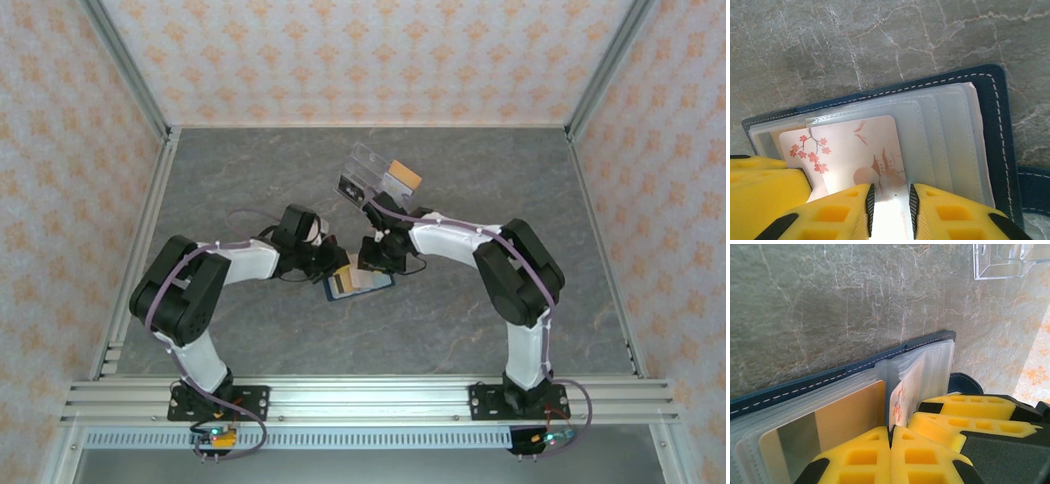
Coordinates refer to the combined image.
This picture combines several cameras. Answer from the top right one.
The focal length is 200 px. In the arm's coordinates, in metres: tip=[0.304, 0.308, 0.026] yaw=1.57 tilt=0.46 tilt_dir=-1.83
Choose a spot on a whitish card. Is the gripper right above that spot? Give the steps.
Whitish card: at (850, 150)
Going straight down, the gripper lands at: (892, 191)
Offset right in the image: about -0.018 m
Offset up in the image: about 0.022 m
Image right, in the arm's axes = (cos(yaw), sin(yaw)) = (cos(1.57), sin(1.57)) = (0.001, 1.000)
Image up, in the arm's axes = (-sin(yaw), cos(yaw)) = (-1.000, 0.001)
Move = offset right * image right + offset up * image up = -0.018 * (0.001, 1.000) + 0.022 * (-1.000, 0.001) = (-0.022, -0.018) m
Target = tip + move = (0.304, 0.308) + (-0.022, -0.018) = (0.282, 0.290) m
Length of the move = sqrt((-0.022)^2 + (-0.018)^2) = 0.028 m
Lined up (within 0.02 m)? 0.028 >= 0.02, so no
